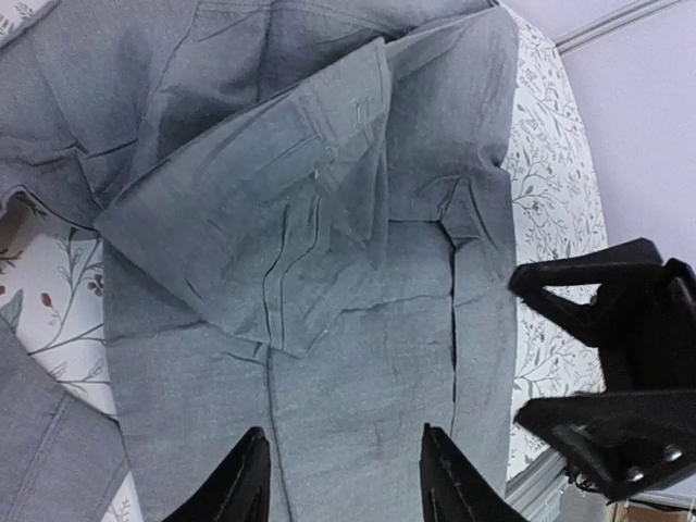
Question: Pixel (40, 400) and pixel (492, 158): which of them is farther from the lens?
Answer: Pixel (492, 158).

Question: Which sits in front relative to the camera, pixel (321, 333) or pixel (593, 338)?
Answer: Pixel (593, 338).

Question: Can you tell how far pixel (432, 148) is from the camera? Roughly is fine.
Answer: 11 inches.

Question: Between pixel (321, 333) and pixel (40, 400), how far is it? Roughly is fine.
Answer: 7 inches.

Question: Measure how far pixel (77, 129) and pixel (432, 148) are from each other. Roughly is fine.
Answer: 10 inches.

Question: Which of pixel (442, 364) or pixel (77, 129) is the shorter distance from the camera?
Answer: Pixel (77, 129).

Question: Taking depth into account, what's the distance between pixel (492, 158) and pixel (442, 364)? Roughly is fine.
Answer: 7 inches.

